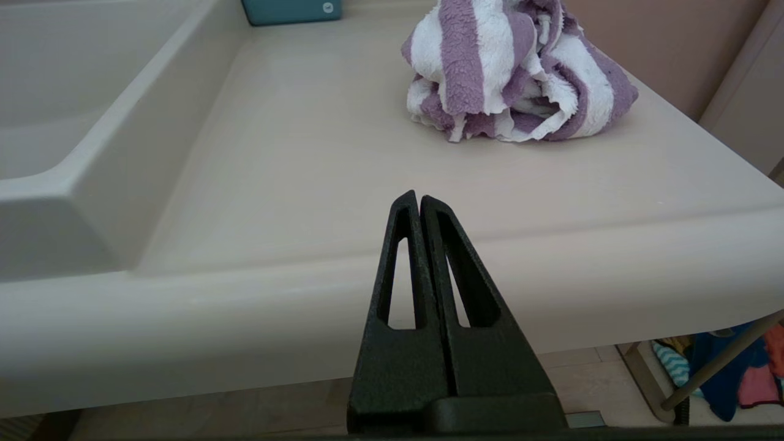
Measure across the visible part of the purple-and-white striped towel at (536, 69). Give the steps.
Real size ~ 13.7 cm
Endpoints: (416, 71), (622, 69)
Size in the image = sqrt((622 - 416)**2 + (71 - 69)**2) = 206 px
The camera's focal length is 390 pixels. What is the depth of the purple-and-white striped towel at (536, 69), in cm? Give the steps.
Distance = focal length * real size / size in the image = 390 * 13.7 / 206 = 25.9 cm
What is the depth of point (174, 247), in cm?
21.2
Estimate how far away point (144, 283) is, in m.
0.19
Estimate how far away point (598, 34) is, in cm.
51.6
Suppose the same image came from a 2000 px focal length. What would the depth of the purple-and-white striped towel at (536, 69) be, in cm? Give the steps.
Distance = focal length * real size / size in the image = 2000 * 13.7 / 206 = 133.0 cm
